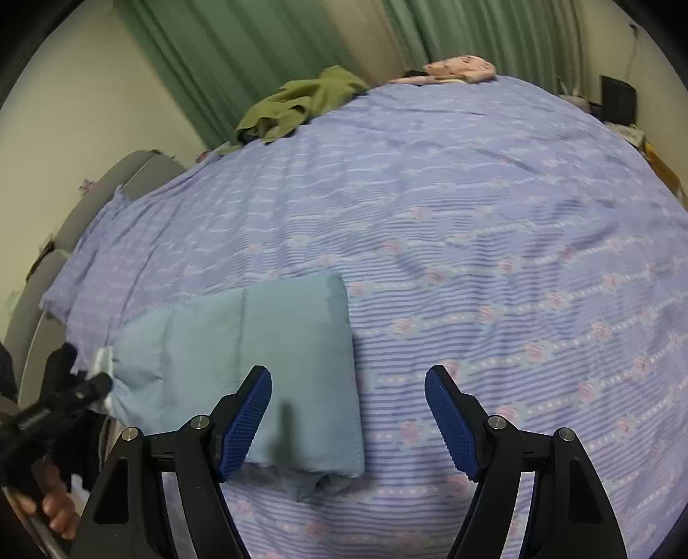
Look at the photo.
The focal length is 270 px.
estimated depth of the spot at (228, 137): 68.8in.
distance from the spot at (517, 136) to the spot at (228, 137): 84.6in.
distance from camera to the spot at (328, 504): 7.1in.
